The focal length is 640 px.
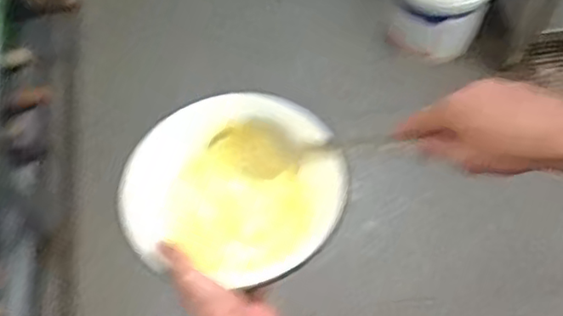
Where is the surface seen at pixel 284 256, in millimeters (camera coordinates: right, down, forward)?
(3, 96, 622)

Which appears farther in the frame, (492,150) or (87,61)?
(87,61)

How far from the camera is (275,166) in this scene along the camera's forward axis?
67.1cm

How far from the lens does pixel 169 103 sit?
213.9 cm

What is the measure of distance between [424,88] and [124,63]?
94.0 centimetres

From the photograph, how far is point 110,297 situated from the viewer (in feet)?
4.886

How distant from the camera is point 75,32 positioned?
1849 millimetres

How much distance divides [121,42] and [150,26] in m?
0.102

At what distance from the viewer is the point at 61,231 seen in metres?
1.450

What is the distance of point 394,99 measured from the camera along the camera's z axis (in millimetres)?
2009

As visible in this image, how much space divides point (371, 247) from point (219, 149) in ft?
2.903

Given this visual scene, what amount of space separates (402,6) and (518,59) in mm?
418

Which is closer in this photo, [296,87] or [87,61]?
[87,61]

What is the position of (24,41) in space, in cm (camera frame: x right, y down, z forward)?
(-70.2, -31.9, 174.0)

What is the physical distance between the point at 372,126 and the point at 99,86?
2.886ft

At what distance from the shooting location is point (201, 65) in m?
2.075

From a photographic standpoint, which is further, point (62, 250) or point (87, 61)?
point (87, 61)

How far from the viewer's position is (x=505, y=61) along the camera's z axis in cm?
184.2

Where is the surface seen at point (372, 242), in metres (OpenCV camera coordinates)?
(0.213, 0.197, 1.488)

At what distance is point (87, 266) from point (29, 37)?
681 mm

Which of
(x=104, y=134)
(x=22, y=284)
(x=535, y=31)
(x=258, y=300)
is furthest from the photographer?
(x=104, y=134)

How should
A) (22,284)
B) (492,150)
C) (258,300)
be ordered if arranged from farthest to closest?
(22,284) → (258,300) → (492,150)

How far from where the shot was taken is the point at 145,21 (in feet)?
6.482
